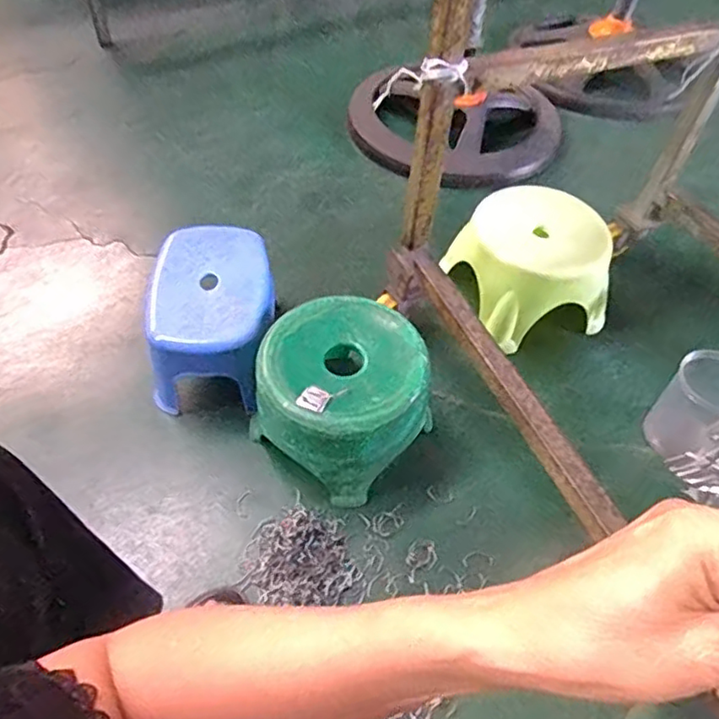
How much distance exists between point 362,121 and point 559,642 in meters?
1.304

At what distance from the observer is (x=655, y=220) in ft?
3.560

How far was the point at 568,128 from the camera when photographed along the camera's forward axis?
138.5 cm

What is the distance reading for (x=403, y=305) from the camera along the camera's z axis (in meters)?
0.959

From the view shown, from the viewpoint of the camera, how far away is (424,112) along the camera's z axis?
0.726m

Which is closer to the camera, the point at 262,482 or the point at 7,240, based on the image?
the point at 262,482

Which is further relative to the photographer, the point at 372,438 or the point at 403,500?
the point at 403,500

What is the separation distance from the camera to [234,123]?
1383 millimetres

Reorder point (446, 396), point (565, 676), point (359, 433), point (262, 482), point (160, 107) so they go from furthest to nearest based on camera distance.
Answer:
1. point (160, 107)
2. point (446, 396)
3. point (262, 482)
4. point (359, 433)
5. point (565, 676)

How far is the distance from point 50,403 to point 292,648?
0.746m

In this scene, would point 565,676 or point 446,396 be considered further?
point 446,396

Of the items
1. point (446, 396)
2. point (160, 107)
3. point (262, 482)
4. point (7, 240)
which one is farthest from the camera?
point (160, 107)

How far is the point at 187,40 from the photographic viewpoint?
158.1 cm

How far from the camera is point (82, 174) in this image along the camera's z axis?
1.221 metres

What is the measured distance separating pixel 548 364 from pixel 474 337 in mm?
267

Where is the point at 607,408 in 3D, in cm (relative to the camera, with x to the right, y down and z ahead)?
(36.3, 7.2, 90.7)

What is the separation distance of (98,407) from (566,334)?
757 millimetres

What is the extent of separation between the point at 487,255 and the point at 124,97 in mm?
942

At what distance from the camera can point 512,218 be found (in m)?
1.025

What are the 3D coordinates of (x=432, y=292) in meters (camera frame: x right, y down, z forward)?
(0.102, -0.094, 0.862)

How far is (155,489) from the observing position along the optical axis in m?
0.809

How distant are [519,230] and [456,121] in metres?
0.433

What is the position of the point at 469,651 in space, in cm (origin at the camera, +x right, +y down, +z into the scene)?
(4.0, 10.6, 22.5)
